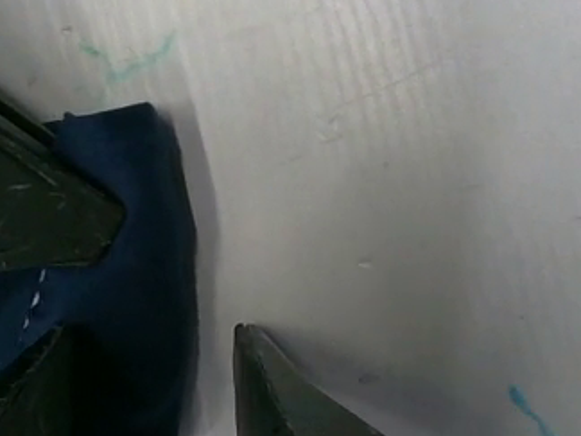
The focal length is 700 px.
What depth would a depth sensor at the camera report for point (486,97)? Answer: Around 5.0 inches.
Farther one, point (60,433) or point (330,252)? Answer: Point (330,252).
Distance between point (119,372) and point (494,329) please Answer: Around 2.9 inches.
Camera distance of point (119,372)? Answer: Around 5.6 inches.
